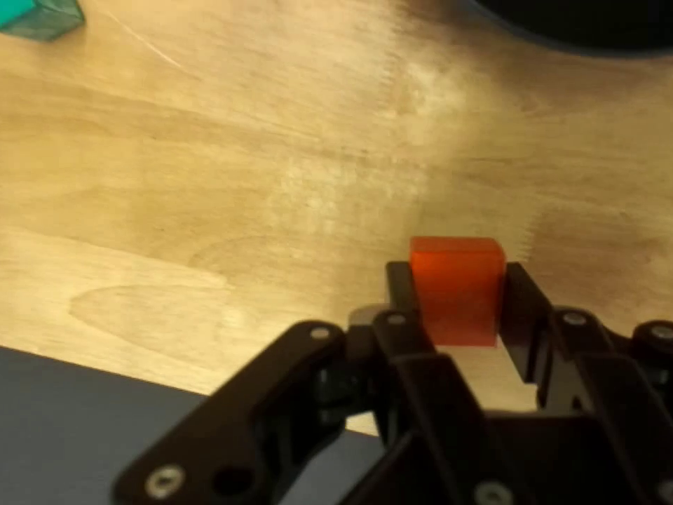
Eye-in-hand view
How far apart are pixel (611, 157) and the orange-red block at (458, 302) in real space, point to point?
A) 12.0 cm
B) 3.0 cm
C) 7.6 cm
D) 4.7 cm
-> A
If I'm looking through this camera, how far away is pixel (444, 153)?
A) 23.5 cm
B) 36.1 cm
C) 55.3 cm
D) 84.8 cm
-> A
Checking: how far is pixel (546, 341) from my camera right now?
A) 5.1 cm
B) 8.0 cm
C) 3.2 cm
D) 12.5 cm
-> D
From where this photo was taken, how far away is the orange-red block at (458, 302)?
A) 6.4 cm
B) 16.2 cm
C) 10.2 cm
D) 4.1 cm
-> B
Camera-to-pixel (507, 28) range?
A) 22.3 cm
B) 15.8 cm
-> B
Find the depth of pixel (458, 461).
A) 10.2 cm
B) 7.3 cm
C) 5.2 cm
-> B
